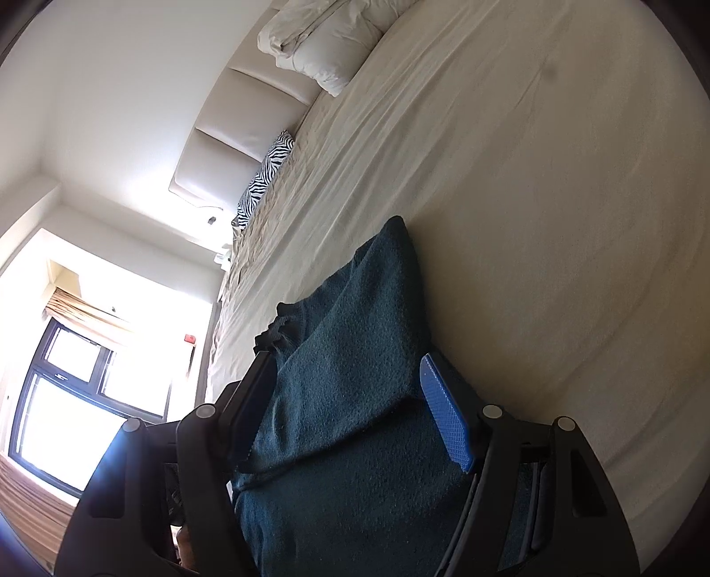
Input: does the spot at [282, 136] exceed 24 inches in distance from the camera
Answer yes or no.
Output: Yes.
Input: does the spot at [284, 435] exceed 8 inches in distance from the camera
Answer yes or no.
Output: Yes.
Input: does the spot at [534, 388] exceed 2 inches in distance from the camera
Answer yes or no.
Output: Yes.
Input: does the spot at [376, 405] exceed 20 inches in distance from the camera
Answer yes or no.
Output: No.
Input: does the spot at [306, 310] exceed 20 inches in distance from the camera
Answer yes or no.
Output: No.
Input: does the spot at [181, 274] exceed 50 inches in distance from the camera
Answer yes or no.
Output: Yes.
